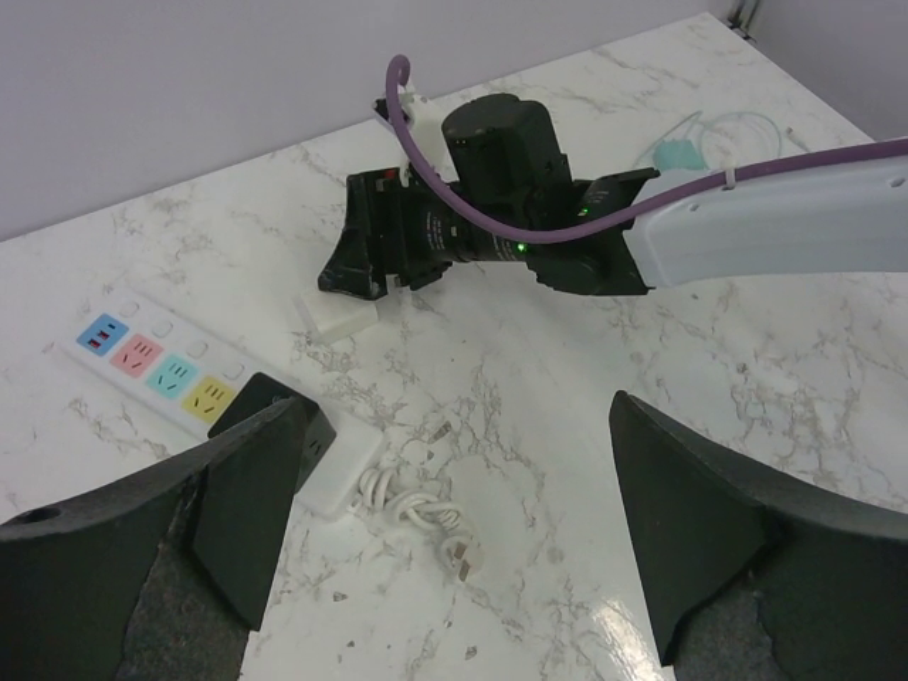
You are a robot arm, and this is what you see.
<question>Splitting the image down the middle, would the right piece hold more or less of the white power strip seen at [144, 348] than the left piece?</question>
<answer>less</answer>
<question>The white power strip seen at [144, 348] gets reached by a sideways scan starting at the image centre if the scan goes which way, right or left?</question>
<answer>left</answer>
